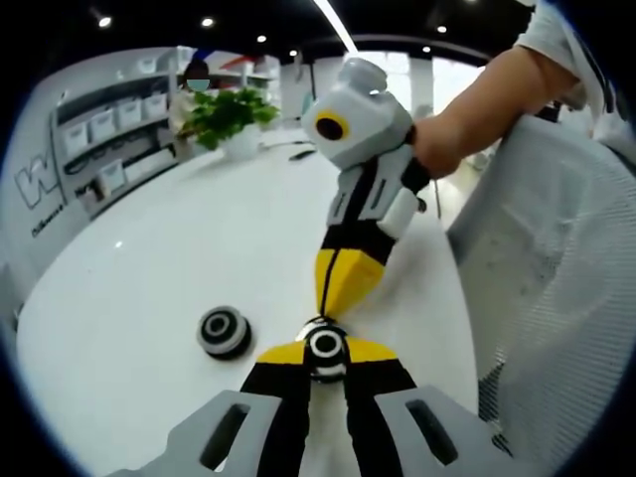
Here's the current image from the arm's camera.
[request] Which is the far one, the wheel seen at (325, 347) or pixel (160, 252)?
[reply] Pixel (160, 252)
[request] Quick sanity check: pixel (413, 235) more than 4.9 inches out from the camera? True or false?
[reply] True
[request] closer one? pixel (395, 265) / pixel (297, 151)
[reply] Pixel (395, 265)
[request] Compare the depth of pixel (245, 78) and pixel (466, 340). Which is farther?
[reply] Pixel (245, 78)
